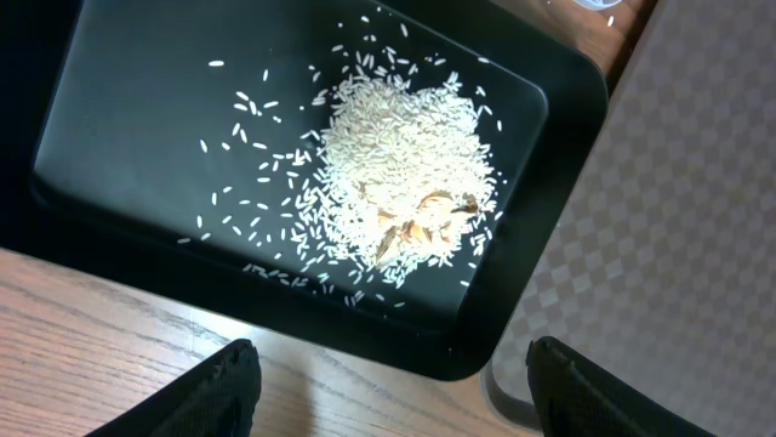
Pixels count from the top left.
TCP to the black tray at (109,200) along tool axis: 4.7 inches
the black tray at (109,200) sideways distance from gripper: Left by 5.8 inches
